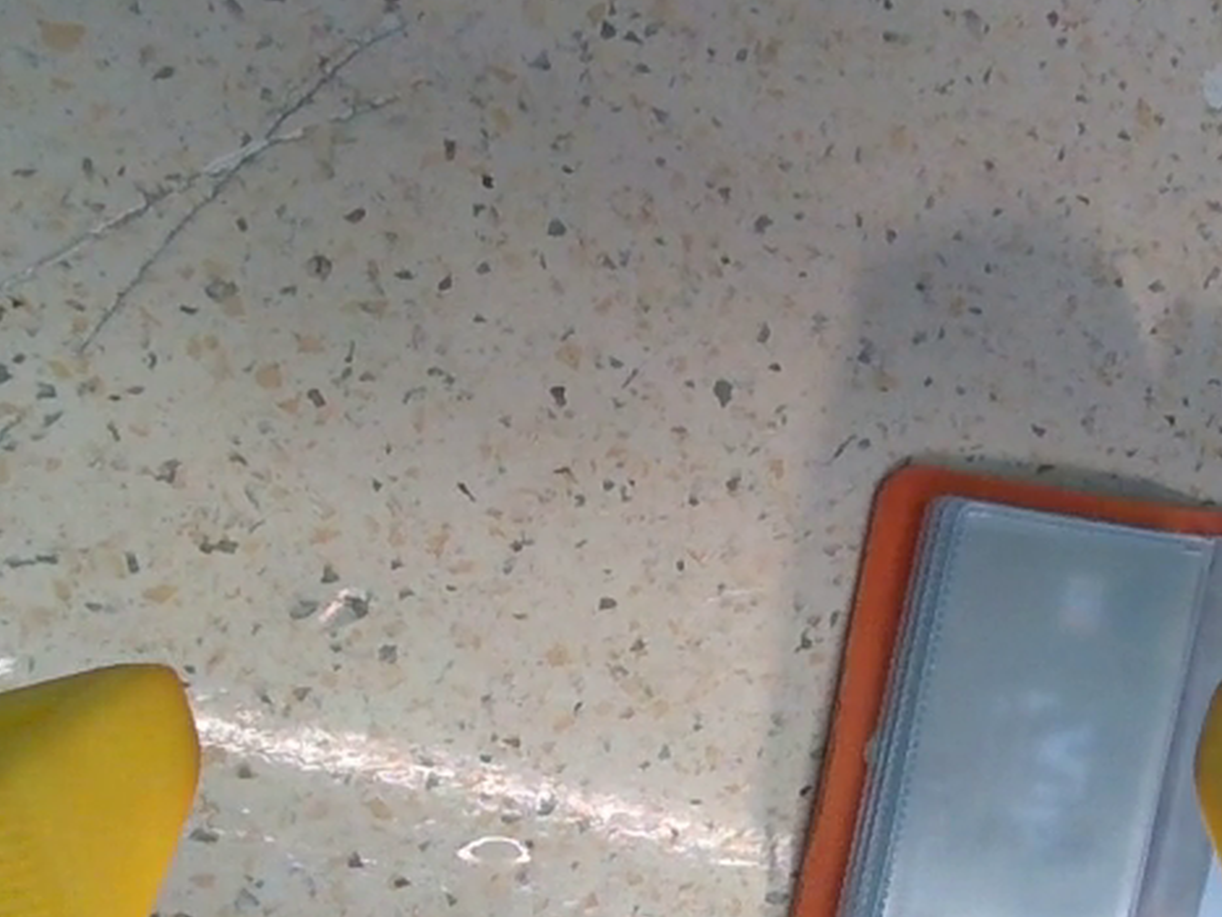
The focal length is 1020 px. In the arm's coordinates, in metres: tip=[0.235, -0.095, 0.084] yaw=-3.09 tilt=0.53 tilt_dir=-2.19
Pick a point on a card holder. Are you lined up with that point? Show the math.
Card holder: at (1071, 738)
Spot straight below the gripper: (536, 536)
Offset right in the image ≈ 0.095 m
Offset up in the image ≈ -0.042 m
Image right, in the arm's axes = (cos(yaw), sin(yaw)) = (cos(-3.09), sin(-3.09)) = (-0.999, -0.052)
Image up, in the arm's axes = (-sin(yaw), cos(yaw)) = (0.052, -0.999)
Move = offset right × image right + offset up × image up = 0.095 × (-0.999, -0.052) + (-0.042) × (0.052, -0.999) = (-0.097, 0.037) m
New position = tip + move = (0.235, -0.095) + (-0.097, 0.037) = (0.138, -0.058) m
Distance to move = √((-0.097)² + 0.037²) = 0.104 m
Lined up (within 0.02 m)? 0.104 ≥ 0.02, so no
